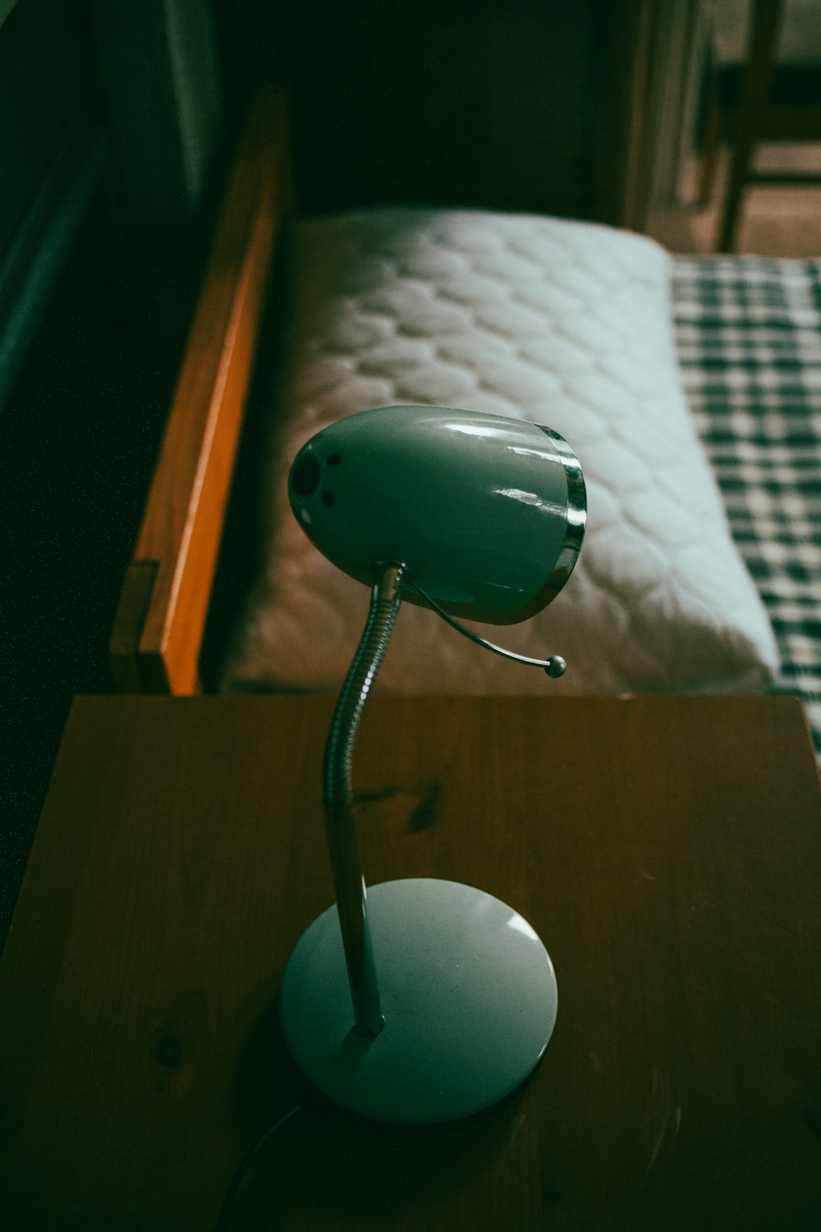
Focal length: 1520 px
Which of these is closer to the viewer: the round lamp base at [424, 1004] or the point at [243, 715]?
the round lamp base at [424, 1004]
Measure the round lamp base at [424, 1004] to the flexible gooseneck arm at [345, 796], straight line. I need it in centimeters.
16.2 centimeters
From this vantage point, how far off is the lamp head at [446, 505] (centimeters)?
68.8 centimeters
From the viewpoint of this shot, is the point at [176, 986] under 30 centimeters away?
no
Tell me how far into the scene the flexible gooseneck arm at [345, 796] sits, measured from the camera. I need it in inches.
26.8 inches
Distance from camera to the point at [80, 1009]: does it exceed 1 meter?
no
